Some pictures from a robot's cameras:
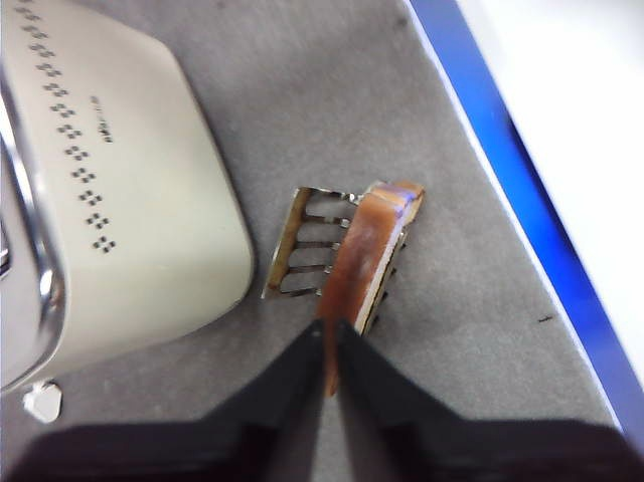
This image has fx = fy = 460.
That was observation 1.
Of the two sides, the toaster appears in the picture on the left.
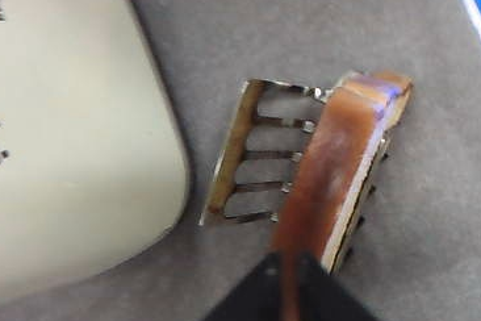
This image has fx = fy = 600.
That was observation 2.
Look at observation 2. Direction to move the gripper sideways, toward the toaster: left.
